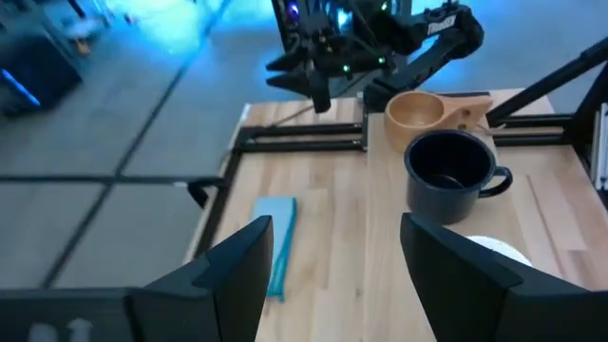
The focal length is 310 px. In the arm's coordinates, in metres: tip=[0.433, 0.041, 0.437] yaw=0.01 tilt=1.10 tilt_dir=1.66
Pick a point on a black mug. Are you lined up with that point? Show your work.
Black mug: at (450, 161)
Going straight down, the gripper lands: below the picture
Gap right in the picture ≈ 0.147 m
Gap up in the picture ≈ 0.230 m
Picture right, in the arm's axes = (cos(yaw), sin(yaw)) = (cos(0.01), sin(0.01)) = (1.000, 0.010)
Picture up, in the arm's axes = (-sin(yaw), cos(yaw)) = (-0.010, 1.000)
Move = gap right · picture right + gap up · picture up = 0.147 · (1.000, 0.010) + 0.230 · (-0.010, 1.000) = (0.145, 0.231) m
Target = tip + move = (0.433, 0.041) + (0.145, 0.231) = (0.578, 0.272) m
Distance to move = √(0.145² + 0.231²) = 0.273 m
Lined up (within 0.02 m)? 0.273 ≥ 0.02, so no
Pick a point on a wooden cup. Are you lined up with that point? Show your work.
Wooden cup: at (421, 112)
Going straight down, the gripper lands: below the picture
Gap right in the picture ≈ 0.139 m
Gap up in the picture ≈ 0.348 m
Picture right, in the arm's axes = (cos(yaw), sin(yaw)) = (cos(0.01), sin(0.01)) = (1.000, 0.010)
Picture up, in the arm's axes = (-sin(yaw), cos(yaw)) = (-0.010, 1.000)
Move = gap right · picture right + gap up · picture up = 0.139 · (1.000, 0.010) + 0.348 · (-0.010, 1.000) = (0.136, 0.349) m
Target = tip + move = (0.433, 0.041) + (0.136, 0.349) = (0.569, 0.390) m
Distance to move = √(0.136² + 0.349²) = 0.375 m
Lined up (within 0.02 m)? 0.375 ≥ 0.02, so no
